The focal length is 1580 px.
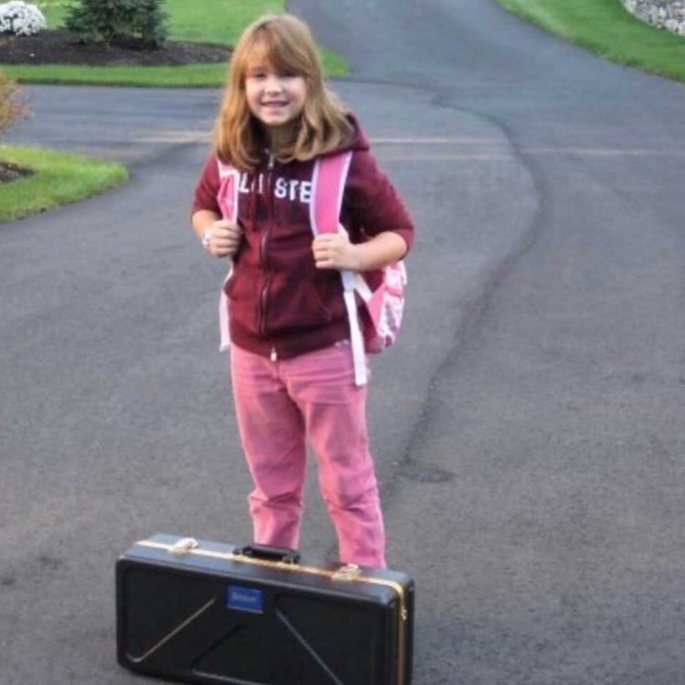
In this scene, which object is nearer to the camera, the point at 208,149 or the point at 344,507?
the point at 344,507

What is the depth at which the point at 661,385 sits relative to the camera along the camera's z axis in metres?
7.21

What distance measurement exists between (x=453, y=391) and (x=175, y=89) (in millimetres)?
16811

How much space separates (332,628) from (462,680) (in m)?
0.51

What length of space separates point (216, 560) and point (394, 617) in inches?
20.0

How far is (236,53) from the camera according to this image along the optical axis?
159 inches

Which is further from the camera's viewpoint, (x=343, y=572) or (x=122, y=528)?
(x=122, y=528)

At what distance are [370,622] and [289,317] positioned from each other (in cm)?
81

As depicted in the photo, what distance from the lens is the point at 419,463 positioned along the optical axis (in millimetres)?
6004

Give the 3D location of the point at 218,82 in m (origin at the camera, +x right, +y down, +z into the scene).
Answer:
(-1.87, -3.90, 23.73)

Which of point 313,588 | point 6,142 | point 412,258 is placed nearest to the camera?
point 313,588

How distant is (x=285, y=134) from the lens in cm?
404

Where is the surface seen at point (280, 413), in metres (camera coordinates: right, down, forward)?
(-0.17, 0.19, 4.23)

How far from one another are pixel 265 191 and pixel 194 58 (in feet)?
77.1

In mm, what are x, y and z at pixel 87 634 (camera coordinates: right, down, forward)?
(-713, 814, 4411)

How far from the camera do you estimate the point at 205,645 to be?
4015 millimetres

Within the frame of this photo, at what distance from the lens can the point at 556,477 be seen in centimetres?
584

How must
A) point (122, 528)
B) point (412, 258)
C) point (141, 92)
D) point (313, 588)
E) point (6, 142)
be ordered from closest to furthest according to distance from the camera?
point (313, 588) → point (122, 528) → point (412, 258) → point (6, 142) → point (141, 92)

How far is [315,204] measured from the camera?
3984 mm

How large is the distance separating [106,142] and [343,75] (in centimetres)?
977

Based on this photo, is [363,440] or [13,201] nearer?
[363,440]

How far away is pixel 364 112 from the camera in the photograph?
19.5 m

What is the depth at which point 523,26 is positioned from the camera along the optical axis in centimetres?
3350
